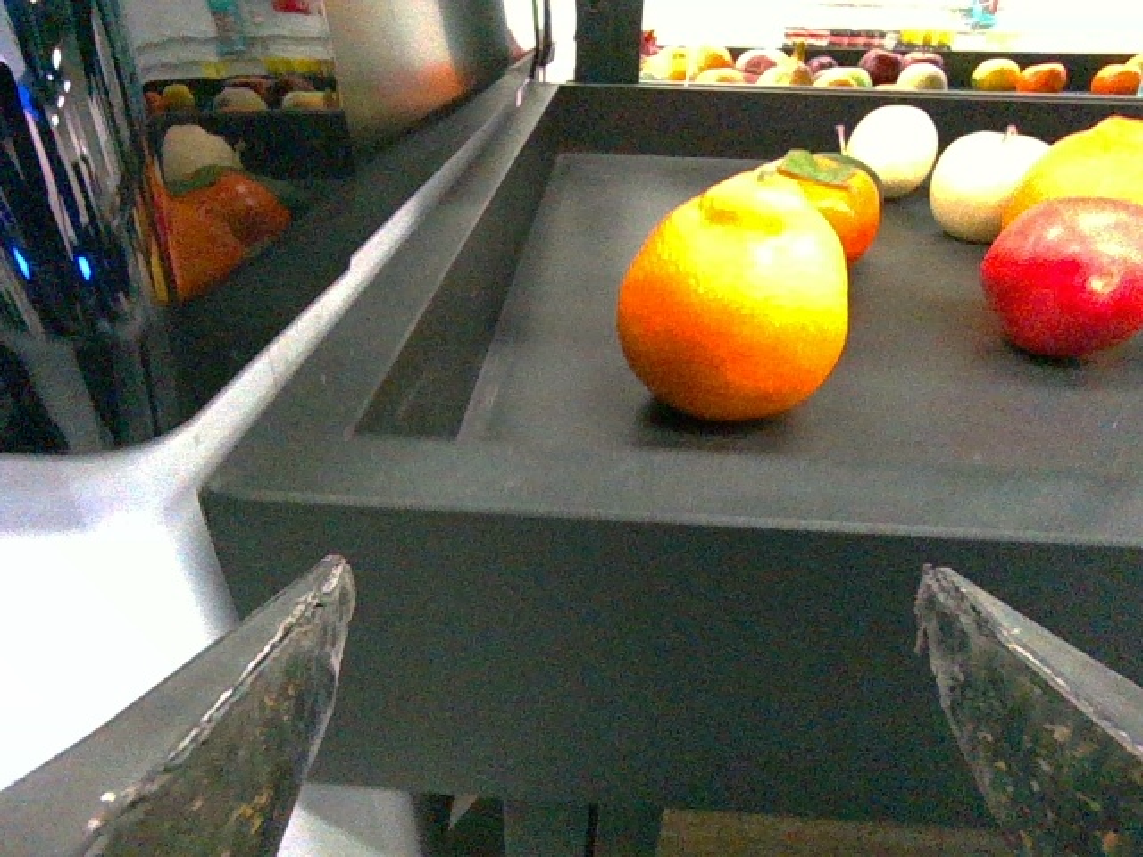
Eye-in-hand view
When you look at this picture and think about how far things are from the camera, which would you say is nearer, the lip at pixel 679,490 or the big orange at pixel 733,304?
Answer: lip
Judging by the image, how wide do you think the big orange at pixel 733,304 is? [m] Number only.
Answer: 0.091
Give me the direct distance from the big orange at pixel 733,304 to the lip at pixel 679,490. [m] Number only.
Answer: 0.104
